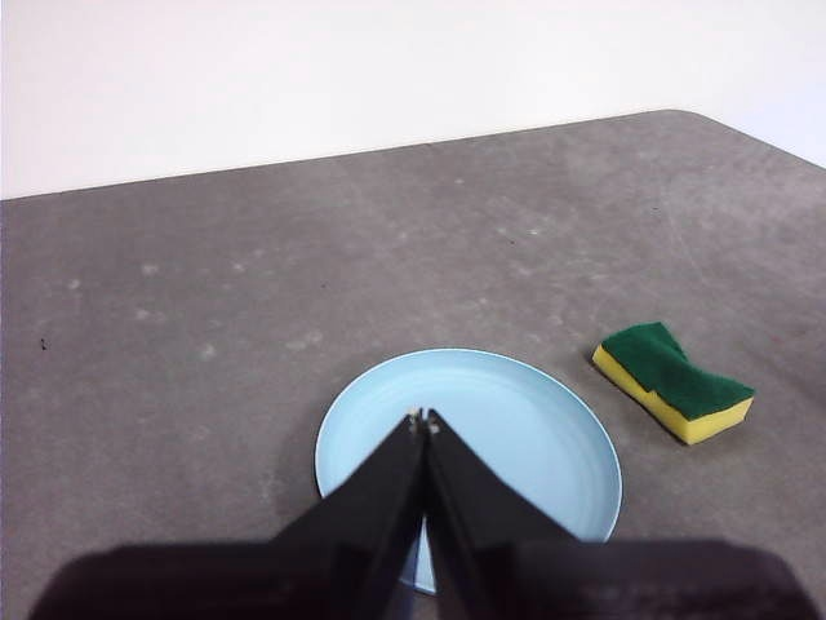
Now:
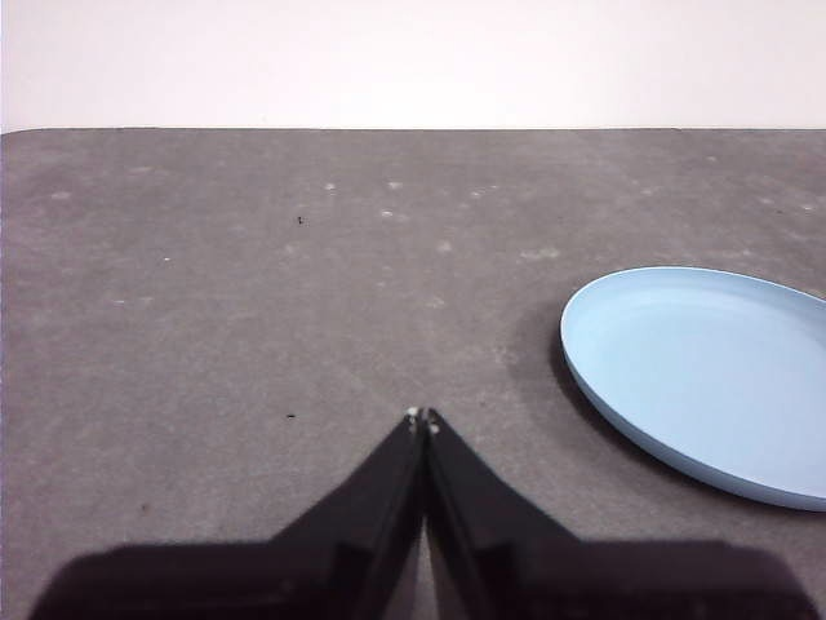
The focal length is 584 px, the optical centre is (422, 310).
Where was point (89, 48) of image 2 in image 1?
out of view
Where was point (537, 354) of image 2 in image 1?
[303, 475]
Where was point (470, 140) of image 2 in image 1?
[230, 186]
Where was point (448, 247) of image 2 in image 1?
[212, 351]
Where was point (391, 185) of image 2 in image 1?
[145, 270]
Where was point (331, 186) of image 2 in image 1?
[75, 284]
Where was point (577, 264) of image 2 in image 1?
[339, 346]
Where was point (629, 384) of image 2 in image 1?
hidden
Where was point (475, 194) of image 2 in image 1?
[238, 267]
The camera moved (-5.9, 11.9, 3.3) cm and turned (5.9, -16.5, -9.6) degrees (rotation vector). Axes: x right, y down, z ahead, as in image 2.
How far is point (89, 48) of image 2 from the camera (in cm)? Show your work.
Match in image 1: out of view, so can't triangulate
Depth by eye ~ 66.3 cm
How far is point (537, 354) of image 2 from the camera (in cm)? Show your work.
Match in image 1: (303, 475)
Lens distortion: small
Without the rotation = (303, 475) rotated by (-5.9, 16.5, 9.6) degrees = (440, 529)
Parallax in y = 529 - 354 = 175 px
Pixels from centre = 529 - 310 = 219 px
Depth = (focal length * move down - pixels from centre * move ahead) / parallax = (584 * 11.9 - 219 * 3.3) / 175 = (6949.6 - 722.7) / 175 = 6226.9 / 175 = 35.6 cm
